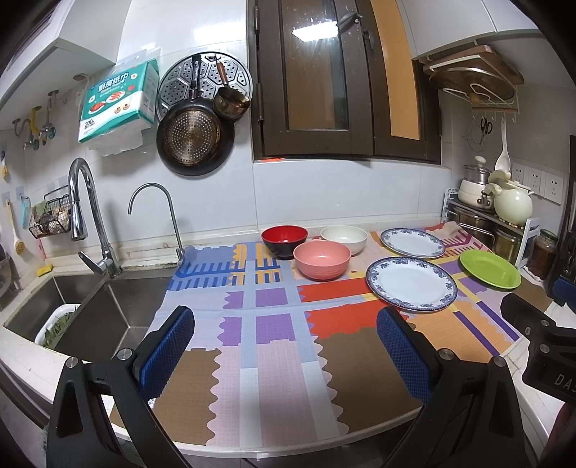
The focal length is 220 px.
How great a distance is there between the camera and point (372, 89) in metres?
0.578

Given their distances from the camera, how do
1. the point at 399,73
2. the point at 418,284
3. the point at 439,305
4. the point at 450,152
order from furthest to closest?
the point at 450,152, the point at 399,73, the point at 418,284, the point at 439,305

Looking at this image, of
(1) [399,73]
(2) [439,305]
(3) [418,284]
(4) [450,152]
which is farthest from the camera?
(4) [450,152]

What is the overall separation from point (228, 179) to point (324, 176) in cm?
28.0

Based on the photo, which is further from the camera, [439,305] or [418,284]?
[418,284]

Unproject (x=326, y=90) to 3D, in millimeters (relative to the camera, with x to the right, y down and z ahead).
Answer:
(130, -486, 564)

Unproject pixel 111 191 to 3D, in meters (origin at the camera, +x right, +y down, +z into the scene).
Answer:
(-0.563, -0.172, 0.538)

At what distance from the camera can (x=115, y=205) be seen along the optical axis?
0.558 meters

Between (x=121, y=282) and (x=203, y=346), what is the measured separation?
0.435 meters

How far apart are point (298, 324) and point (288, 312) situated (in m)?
0.039

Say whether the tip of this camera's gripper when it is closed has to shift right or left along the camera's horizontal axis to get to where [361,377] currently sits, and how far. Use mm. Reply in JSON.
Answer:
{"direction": "right", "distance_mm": 103}

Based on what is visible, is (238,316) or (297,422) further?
(238,316)

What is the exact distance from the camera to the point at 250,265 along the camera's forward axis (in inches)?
21.74

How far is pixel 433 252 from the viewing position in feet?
1.770

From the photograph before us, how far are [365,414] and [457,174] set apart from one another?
0.909m

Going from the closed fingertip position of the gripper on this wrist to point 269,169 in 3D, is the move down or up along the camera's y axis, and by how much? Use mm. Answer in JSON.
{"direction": "up", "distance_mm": 248}

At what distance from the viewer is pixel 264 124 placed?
597 mm

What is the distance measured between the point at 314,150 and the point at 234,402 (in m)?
0.629

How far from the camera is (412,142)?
670 millimetres

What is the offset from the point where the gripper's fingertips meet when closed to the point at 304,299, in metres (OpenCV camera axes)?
(0.036, 0.071, 0.287)

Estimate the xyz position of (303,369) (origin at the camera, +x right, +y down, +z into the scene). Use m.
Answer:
(0.025, 0.171, 0.268)

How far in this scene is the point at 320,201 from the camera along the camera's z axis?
655mm

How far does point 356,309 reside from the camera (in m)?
0.379

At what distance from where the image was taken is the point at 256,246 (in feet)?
2.083

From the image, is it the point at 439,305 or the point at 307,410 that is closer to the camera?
the point at 307,410

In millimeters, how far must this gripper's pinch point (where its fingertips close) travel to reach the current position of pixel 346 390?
196

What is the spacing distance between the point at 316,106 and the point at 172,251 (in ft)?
2.100
